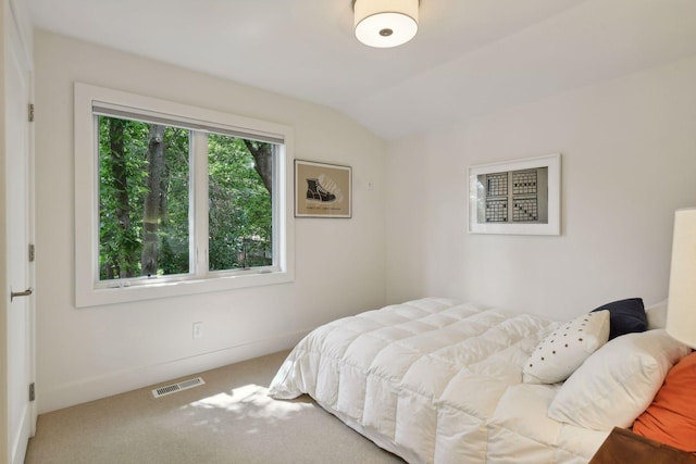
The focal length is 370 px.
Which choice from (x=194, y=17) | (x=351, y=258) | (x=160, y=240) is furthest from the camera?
(x=351, y=258)

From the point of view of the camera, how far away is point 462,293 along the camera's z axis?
11.9 feet

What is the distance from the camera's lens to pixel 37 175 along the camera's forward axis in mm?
2307

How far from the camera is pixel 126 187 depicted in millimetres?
2756

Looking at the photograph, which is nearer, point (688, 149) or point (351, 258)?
point (688, 149)

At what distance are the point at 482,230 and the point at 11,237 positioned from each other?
3.27 metres

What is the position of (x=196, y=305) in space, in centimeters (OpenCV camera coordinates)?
(-123, 60, 298)

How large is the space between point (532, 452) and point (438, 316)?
138cm

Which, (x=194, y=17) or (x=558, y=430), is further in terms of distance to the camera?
(x=194, y=17)

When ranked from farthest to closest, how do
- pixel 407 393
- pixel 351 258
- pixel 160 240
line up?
1. pixel 351 258
2. pixel 160 240
3. pixel 407 393

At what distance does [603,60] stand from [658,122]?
0.56 metres

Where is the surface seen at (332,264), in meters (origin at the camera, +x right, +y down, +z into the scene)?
(-0.17, 0.34, 3.88)

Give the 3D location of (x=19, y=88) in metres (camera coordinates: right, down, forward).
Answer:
(-1.67, -0.73, 1.86)

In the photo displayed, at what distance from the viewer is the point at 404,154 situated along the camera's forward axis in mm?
4133

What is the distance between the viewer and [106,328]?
101 inches

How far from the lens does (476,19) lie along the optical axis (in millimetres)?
2230

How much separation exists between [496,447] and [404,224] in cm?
283

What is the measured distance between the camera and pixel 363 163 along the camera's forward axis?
4156mm

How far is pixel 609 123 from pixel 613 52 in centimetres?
50

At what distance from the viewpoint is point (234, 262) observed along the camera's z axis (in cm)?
333

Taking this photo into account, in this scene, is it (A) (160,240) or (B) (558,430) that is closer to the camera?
(B) (558,430)

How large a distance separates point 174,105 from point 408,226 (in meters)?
2.55

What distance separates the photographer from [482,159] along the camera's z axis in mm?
3443
